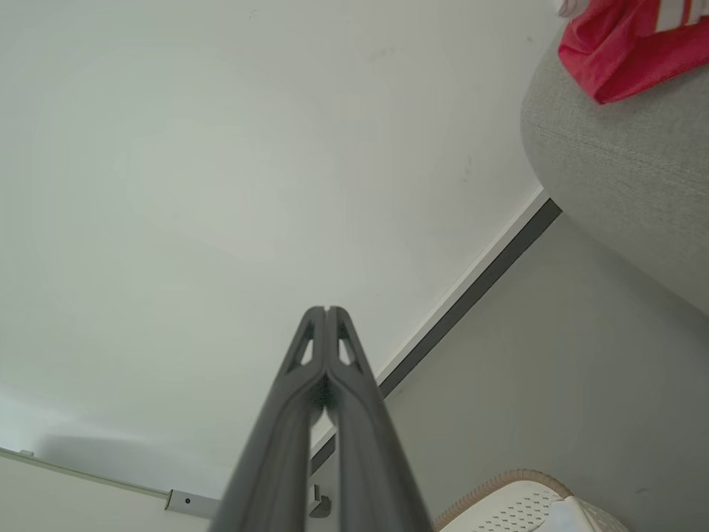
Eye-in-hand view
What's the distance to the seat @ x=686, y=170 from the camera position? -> The depth is 8.1 in.
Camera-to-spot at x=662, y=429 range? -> About 16.5 in from the camera.
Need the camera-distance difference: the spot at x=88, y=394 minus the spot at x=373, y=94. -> The gap is 9.2 in.
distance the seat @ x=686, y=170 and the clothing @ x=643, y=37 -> I get 3.0 in.
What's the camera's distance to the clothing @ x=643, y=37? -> That's 8.2 in.
